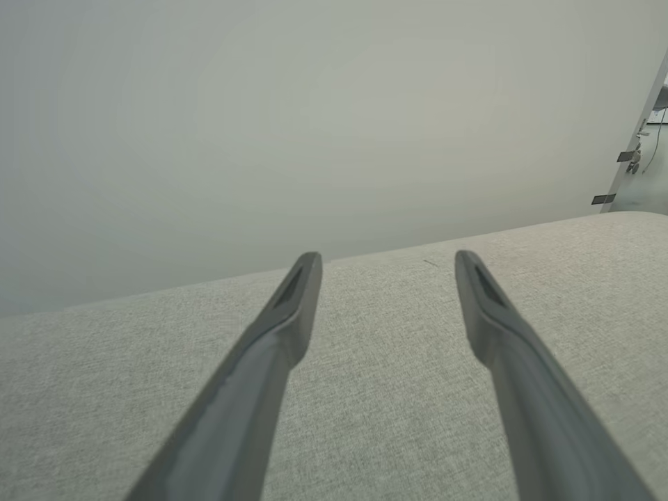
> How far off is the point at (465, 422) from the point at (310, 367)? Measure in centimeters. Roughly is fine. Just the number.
9
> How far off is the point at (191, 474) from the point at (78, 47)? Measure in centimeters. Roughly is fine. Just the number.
47
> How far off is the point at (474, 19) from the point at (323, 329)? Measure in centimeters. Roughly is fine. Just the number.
45
